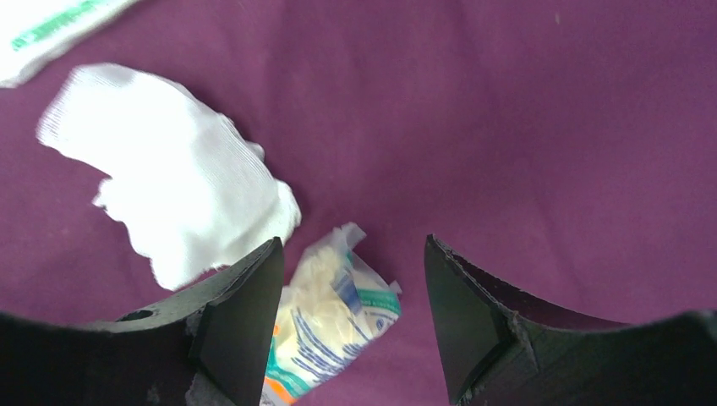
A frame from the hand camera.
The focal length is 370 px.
Measured from the camera, the point at (259,349) is 11.0 cm away.
Measured from the camera, the point at (56,178) is 16.7 cm away.
Measured from the camera, the point at (434,101) is 17.0 cm away.
